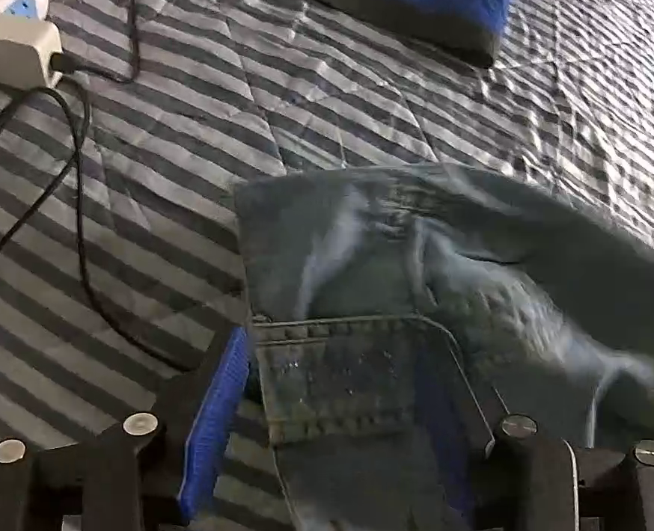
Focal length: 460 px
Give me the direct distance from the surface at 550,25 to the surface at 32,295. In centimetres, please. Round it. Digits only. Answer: 49
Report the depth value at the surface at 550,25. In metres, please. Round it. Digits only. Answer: 0.38
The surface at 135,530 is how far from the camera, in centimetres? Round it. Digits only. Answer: 5
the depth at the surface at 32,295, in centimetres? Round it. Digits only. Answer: 20
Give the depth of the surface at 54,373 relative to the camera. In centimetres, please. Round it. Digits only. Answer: 19
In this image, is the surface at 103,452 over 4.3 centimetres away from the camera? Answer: Yes
